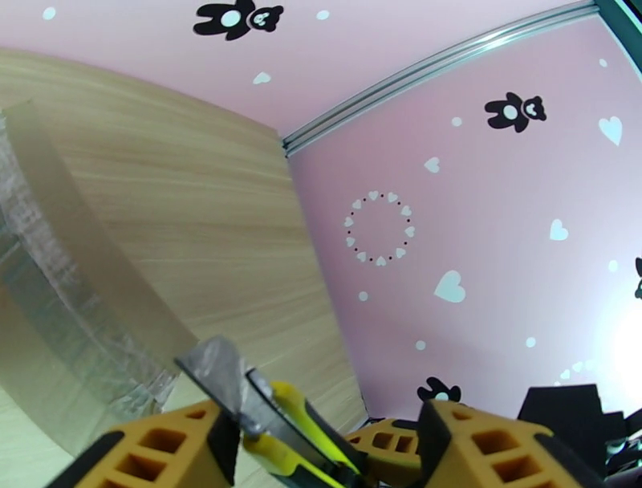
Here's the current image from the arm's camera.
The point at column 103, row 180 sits 357 mm from the camera.
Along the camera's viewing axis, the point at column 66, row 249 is 158 mm out.
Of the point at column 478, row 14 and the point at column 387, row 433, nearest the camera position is the point at column 387, row 433.
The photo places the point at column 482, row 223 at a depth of 644 mm.
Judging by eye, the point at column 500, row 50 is 594 mm from the camera.
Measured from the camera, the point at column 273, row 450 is 86 mm away.
